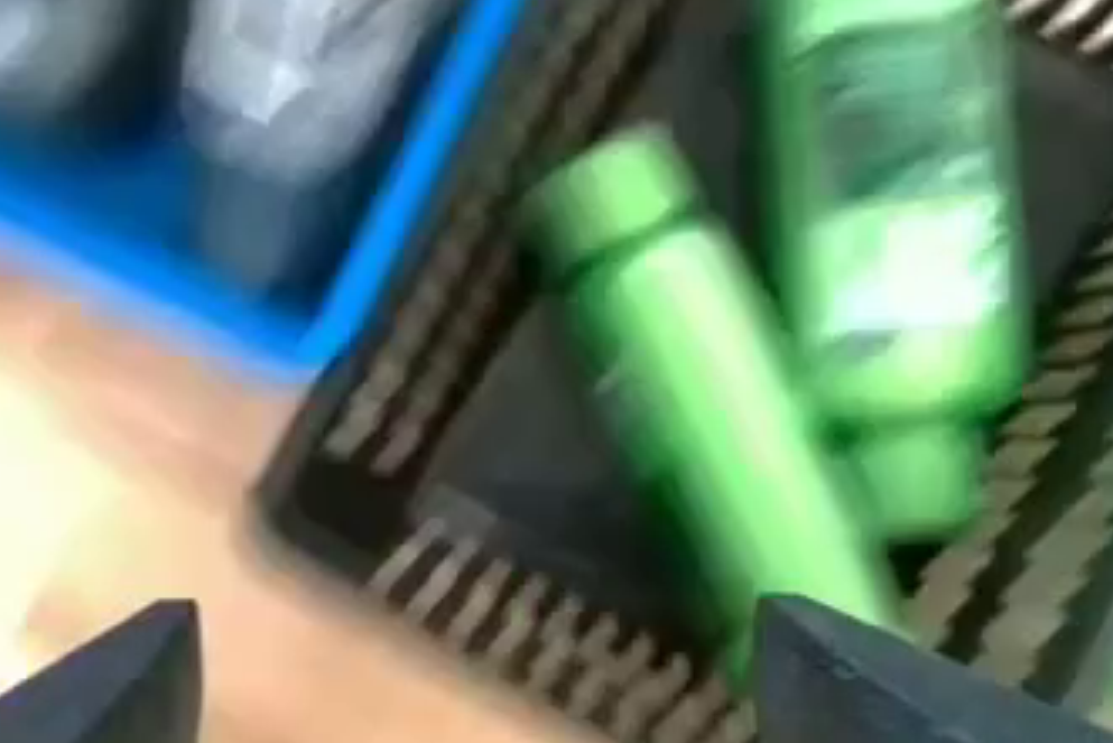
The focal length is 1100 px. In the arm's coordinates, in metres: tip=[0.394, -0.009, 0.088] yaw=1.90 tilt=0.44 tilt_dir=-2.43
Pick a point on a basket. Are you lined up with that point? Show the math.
Basket: at (472, 512)
Where the gripper would land: (539, 609)
Error right in the image ~ -0.013 m
Error up in the image ~ 0.016 m
Image right, in the arm's axes = (cos(yaw), sin(yaw)) = (cos(1.90), sin(1.90)) = (-0.323, 0.946)
Image up, in the arm's axes = (-sin(yaw), cos(yaw)) = (-0.946, -0.323)
Move = error right * image right + error up * image up = -0.013 * (-0.323, 0.946) + 0.016 * (-0.946, -0.323) = (-0.011, -0.017) m
Target = tip + move = (0.394, -0.009) + (-0.011, -0.017) = (0.383, -0.026) m
Length of the move = sqrt((-0.011)**2 + (-0.017)**2) = 0.02025 m
Lined up (within 0.02 m)? 0.02025 >= 0.02, so no
